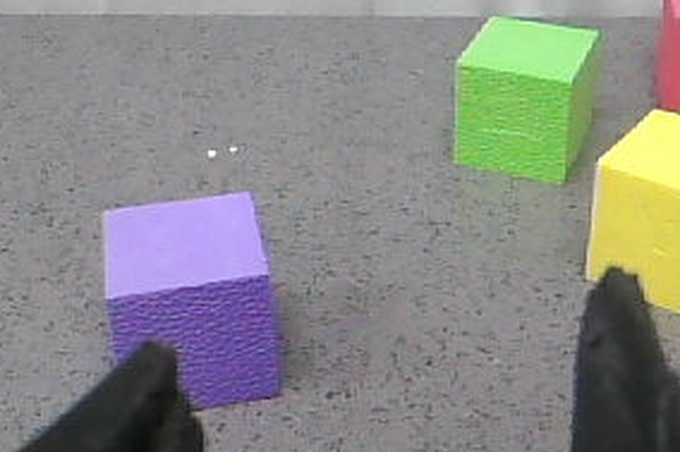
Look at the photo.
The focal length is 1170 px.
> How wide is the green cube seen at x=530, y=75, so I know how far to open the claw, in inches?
About 2.9 inches.
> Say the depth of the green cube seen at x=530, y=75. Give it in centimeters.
It's 57.7 centimeters away.
